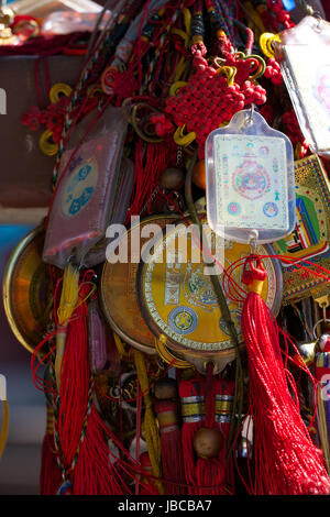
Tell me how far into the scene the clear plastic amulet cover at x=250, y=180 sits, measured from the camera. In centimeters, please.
48.9 centimeters
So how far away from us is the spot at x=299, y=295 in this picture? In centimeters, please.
51.3 centimeters
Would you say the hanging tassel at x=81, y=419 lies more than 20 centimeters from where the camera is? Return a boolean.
True
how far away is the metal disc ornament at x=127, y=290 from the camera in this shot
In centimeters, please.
52.5 centimeters
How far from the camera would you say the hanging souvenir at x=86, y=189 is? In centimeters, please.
53.5 centimeters
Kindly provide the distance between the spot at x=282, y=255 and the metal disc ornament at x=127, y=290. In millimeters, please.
84 millimeters
